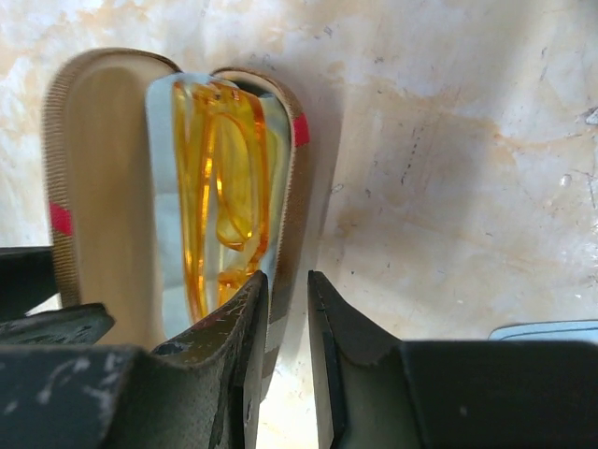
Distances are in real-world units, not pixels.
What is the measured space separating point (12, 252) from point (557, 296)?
0.634 ft

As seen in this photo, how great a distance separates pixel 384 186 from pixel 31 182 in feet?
0.883

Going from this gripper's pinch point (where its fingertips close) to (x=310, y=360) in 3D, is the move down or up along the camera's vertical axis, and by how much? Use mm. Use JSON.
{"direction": "down", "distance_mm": 48}

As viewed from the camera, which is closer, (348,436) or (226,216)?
(348,436)

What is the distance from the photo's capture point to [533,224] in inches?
4.65

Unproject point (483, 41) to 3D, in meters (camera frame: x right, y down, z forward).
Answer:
(0.056, -0.056, 0.110)

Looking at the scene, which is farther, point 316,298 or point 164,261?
point 164,261

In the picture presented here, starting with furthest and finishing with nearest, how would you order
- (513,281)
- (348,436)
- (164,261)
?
1. (164,261)
2. (513,281)
3. (348,436)

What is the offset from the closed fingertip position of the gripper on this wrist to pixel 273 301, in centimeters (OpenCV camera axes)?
(-0.7, 1.0, 0.3)

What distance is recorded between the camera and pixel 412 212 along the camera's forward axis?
137 millimetres

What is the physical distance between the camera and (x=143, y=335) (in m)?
0.165

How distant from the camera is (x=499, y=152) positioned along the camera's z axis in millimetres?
117

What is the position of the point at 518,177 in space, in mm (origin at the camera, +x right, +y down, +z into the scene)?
(70, -16, 116)

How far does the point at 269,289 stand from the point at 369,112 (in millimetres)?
78

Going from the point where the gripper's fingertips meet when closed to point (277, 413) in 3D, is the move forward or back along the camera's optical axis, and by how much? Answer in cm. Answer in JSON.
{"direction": "forward", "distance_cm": 6.3}

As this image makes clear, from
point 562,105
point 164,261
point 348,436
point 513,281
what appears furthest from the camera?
point 164,261

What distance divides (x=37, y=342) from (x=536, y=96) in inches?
6.79

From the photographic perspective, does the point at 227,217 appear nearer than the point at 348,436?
No

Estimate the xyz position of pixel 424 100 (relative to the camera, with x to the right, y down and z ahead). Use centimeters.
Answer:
(4.2, -4.3, 12.3)

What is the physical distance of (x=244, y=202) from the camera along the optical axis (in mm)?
139

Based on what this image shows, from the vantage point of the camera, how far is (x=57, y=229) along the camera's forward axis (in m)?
0.123

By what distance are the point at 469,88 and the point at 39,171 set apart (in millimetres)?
281

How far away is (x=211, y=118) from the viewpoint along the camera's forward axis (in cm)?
12.8

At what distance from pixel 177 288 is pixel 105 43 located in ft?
0.443

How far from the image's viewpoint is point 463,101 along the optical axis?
0.117 m

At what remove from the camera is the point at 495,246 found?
12.6 centimetres

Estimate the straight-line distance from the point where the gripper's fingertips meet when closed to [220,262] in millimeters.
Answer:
29
